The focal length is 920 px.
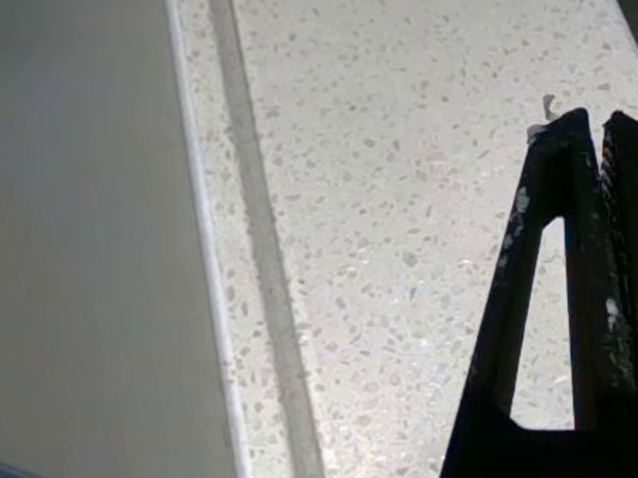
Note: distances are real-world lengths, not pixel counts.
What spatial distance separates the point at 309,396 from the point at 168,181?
7.6 cm

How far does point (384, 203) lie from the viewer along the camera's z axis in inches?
11.64

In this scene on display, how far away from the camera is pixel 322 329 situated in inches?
11.32

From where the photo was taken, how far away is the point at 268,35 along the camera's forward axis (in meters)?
0.327

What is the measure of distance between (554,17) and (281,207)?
0.390ft

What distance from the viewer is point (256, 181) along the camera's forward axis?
0.300 metres

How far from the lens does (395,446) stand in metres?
0.273

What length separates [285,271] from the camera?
0.965 feet

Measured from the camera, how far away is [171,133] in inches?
11.62

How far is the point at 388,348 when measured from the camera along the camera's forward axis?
28.2 cm

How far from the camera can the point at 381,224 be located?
0.293 meters

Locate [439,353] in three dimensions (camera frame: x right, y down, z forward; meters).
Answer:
(0.038, 0.035, 0.279)

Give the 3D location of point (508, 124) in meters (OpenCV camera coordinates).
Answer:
(0.064, -0.038, 0.301)

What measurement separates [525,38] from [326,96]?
0.240ft

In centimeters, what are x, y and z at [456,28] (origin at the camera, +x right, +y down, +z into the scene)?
(5.0, -7.5, 32.1)
